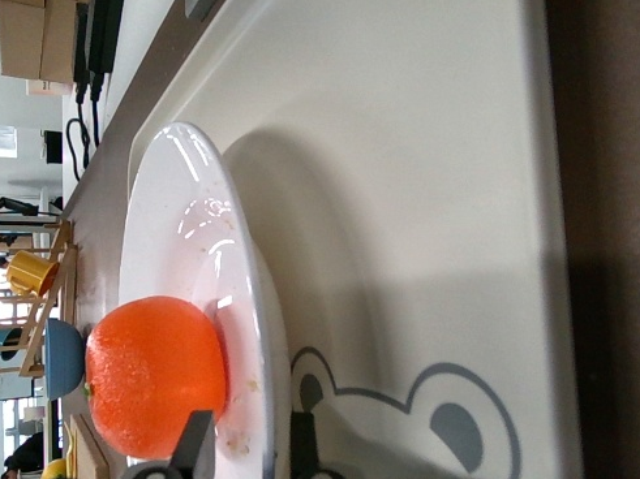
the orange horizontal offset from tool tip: left: 43 millimeters
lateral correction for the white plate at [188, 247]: left
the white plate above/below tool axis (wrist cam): up: 55 millimeters
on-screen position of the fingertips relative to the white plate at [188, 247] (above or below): below
